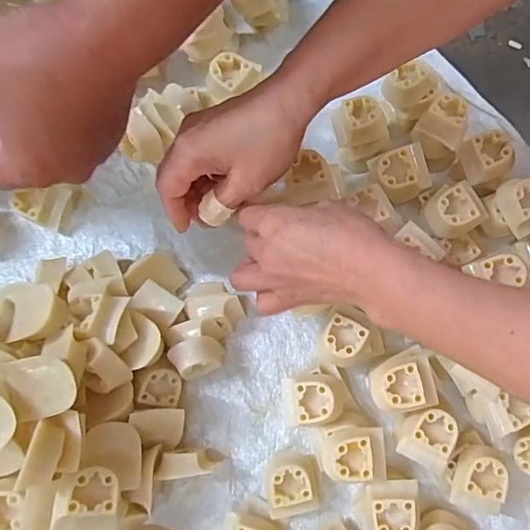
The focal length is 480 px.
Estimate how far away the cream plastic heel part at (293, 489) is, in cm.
37.4
